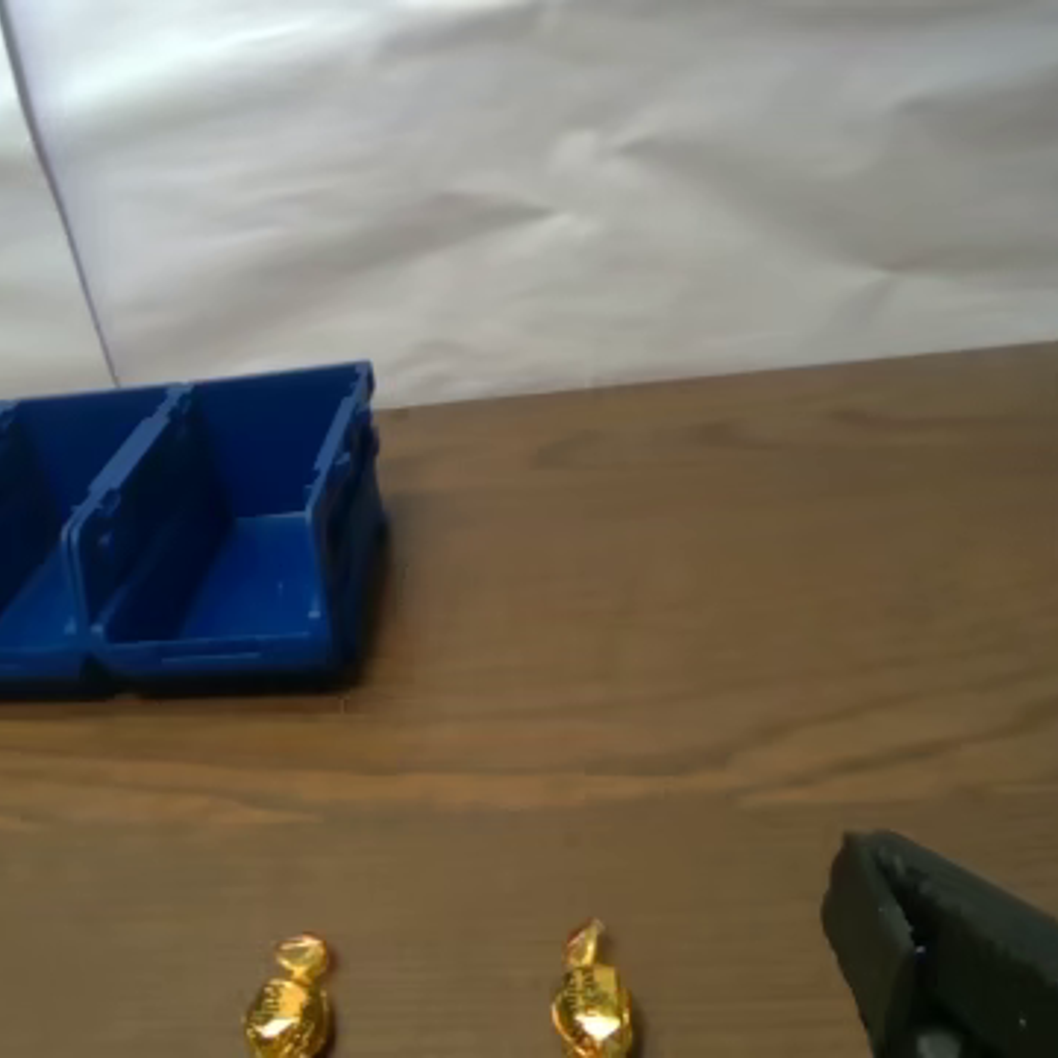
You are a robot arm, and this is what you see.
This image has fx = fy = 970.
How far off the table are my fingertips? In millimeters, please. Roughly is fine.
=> about 169 millimeters
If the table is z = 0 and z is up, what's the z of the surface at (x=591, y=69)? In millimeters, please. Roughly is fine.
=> about 185 millimeters
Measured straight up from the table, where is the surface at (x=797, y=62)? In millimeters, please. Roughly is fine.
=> about 173 millimeters
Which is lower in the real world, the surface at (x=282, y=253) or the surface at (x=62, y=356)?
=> the surface at (x=62, y=356)
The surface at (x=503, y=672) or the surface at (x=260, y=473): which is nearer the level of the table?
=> the surface at (x=503, y=672)
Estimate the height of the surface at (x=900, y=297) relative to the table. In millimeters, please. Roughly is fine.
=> about 41 millimeters
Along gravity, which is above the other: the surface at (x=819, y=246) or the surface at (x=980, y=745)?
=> the surface at (x=819, y=246)
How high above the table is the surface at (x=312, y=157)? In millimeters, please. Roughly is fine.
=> about 161 millimeters
